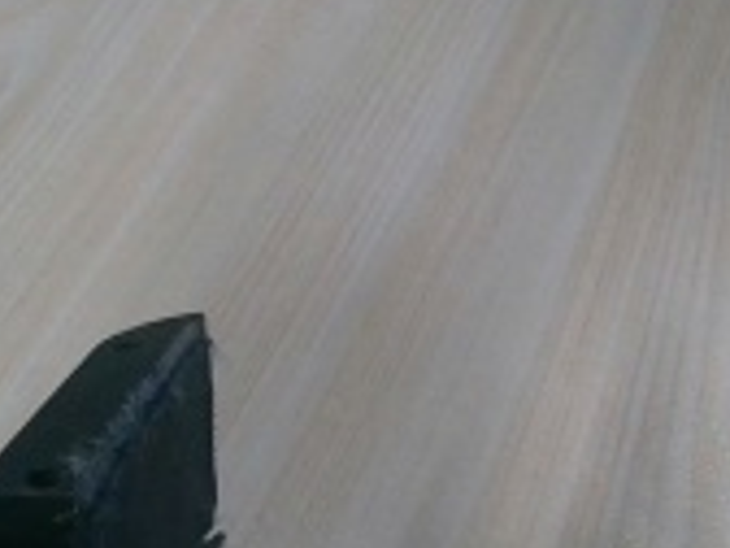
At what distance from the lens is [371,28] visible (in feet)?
0.673

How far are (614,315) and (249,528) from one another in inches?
2.75

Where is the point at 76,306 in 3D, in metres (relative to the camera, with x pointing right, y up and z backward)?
(-0.051, -0.006, -0.170)

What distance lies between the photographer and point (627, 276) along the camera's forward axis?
163 mm

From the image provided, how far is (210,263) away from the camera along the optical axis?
173 millimetres

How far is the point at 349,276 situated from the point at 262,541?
0.050 meters

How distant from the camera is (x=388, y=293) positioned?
16.5cm

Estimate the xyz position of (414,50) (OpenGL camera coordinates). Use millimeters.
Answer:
(11, 47, -200)

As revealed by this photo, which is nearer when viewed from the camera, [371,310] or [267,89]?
[371,310]

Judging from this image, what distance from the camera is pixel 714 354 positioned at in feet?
0.501

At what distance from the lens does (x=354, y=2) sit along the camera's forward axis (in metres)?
0.211

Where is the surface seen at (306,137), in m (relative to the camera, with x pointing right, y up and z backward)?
(-0.011, 0.027, -0.189)

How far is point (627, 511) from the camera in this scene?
139 mm

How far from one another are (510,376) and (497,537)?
0.090ft

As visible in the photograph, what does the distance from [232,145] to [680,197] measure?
0.086m

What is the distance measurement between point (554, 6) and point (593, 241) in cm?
6.3

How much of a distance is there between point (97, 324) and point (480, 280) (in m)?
0.067

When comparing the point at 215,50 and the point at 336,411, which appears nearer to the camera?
the point at 336,411

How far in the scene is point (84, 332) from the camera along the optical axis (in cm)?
16.7

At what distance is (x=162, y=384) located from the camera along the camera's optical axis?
0.087 meters
